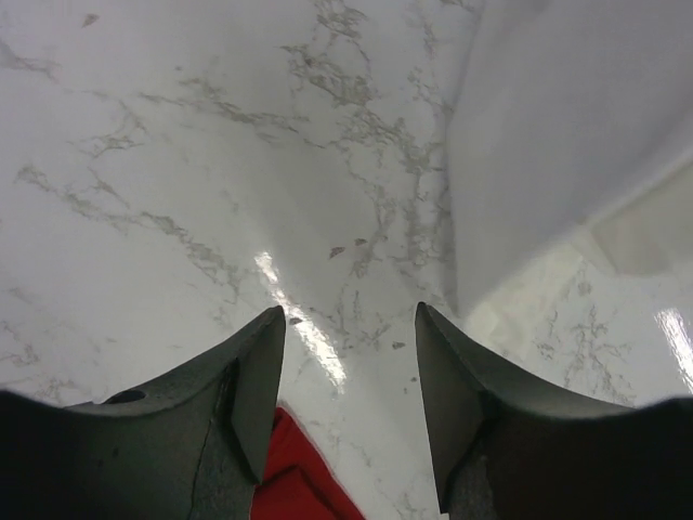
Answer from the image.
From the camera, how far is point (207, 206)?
~30.9 cm.
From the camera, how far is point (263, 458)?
~11.4 cm.
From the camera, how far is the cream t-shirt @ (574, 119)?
~33.1 cm.
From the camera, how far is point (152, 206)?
~30.4 cm.
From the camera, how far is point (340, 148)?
~31.4 cm.
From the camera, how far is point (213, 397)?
~7.7 cm.
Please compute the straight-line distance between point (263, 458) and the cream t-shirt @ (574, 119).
~33.7 cm.
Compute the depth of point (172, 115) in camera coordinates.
~29.6 cm.
